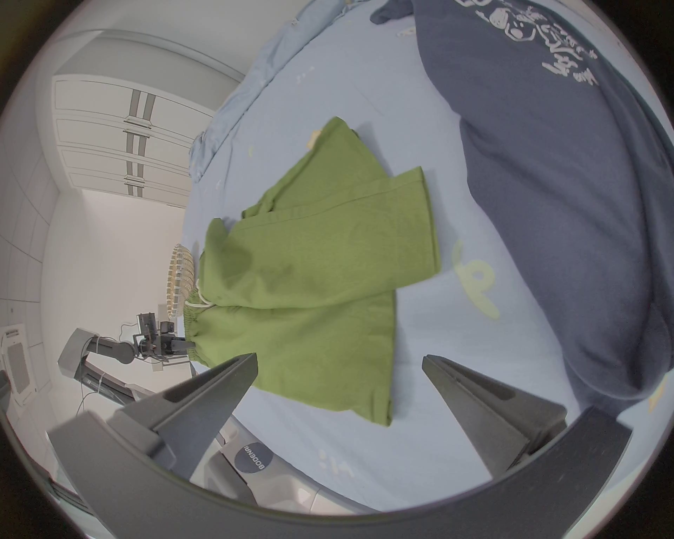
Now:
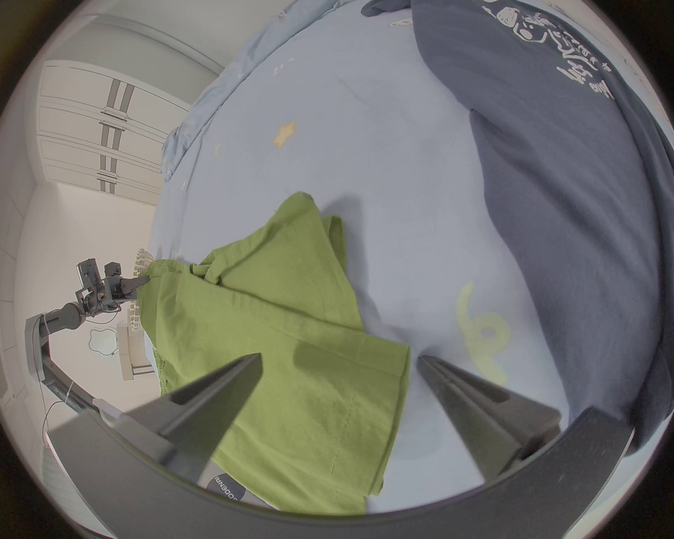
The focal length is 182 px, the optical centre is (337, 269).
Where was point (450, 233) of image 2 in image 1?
[446, 207]
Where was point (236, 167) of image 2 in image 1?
[275, 167]
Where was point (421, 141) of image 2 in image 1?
[424, 143]
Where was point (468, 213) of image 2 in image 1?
[458, 193]
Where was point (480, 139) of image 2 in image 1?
[467, 138]
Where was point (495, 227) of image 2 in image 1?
[477, 201]
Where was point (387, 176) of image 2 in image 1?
[401, 171]
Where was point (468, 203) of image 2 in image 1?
[458, 186]
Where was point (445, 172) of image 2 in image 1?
[442, 165]
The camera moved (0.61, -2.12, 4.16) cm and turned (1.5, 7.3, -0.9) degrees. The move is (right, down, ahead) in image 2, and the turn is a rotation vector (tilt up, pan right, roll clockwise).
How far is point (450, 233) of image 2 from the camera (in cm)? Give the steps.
In image 1: (446, 207)
Lens distortion: too large to triangulate
Estimated depth ≈ 7.7 cm
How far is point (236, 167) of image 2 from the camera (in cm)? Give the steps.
In image 1: (275, 167)
Lens distortion: too large to triangulate
Estimated depth ≈ 20.0 cm
